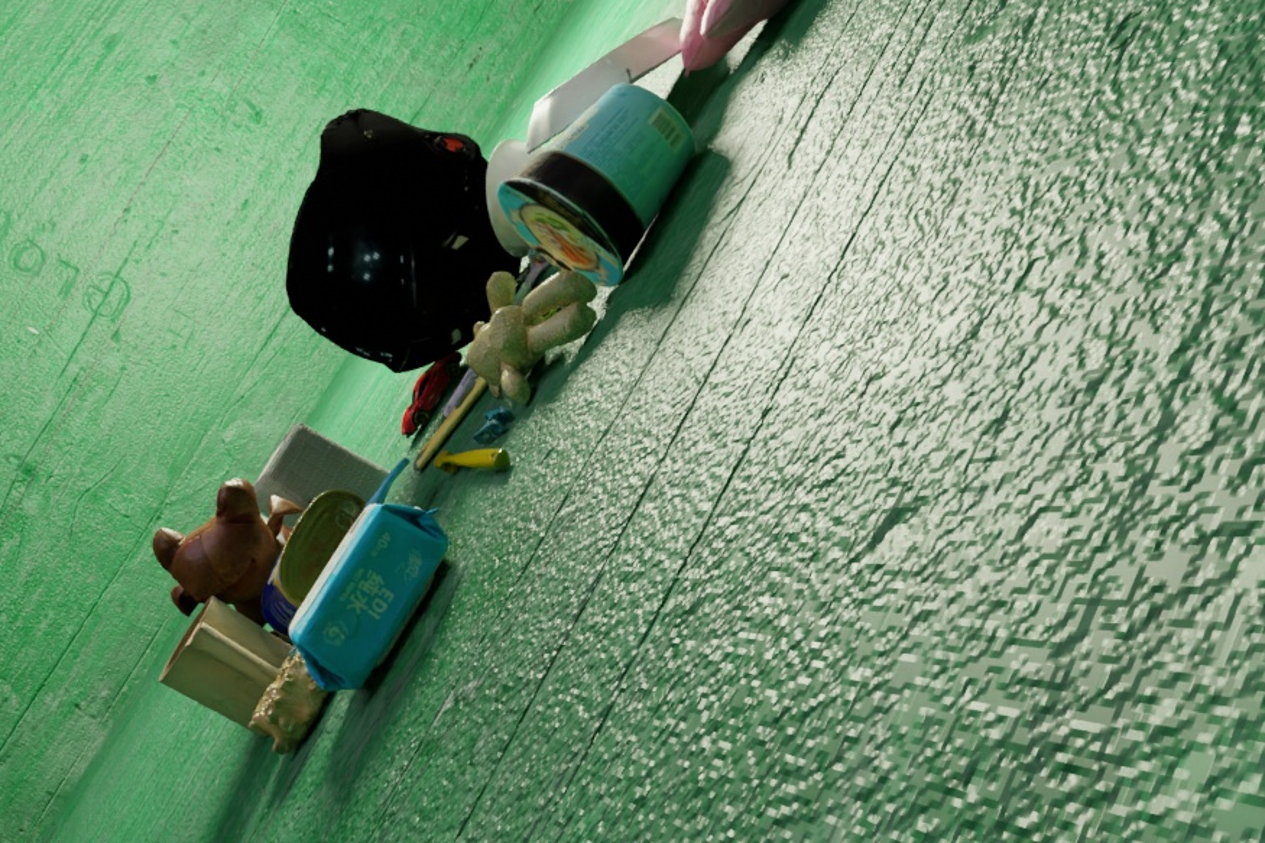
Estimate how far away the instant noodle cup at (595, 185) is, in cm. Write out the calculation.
Edge pixels: (643, 87), (545, 260)
Real span ~ 14.4 cm
Apparent span = sqrt((643 - 545)**2 + (260 - 87)**2) = 199 px
Focal length ~ 1330 px
Depth = focal length * real span / apparent span = 1330 * 14.4 / 199 = 96.2 cm
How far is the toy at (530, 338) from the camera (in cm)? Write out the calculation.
Edge pixels: (589, 280), (491, 390)
Real span ~ 11.1 cm
Apparent span = sqrt((589 - 491)**2 + (390 - 280)**2) = 147 px
Depth = focal length * real span / apparent span = 1330 * 11.1 / 147 = 100.4 cm
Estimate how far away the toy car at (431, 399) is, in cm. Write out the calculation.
Edge pixels: (459, 354), (401, 434)
Real span ~ 10.4 cm
Apparent span = sqrt((459 - 401)**2 + (434 - 354)**2) = 99 px
Depth = focal length * real span / apparent span = 1330 * 10.4 / 99 = 139.7 cm
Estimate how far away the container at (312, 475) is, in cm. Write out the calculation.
Edge pixels: (276, 448), (369, 497)
Real span ~ 11.1 cm
Apparent span = sqrt((369 - 276)**2 + (497 - 448)**2) = 105 px
Depth = focal length * real span / apparent span = 1330 * 11.1 / 105 = 140.6 cm
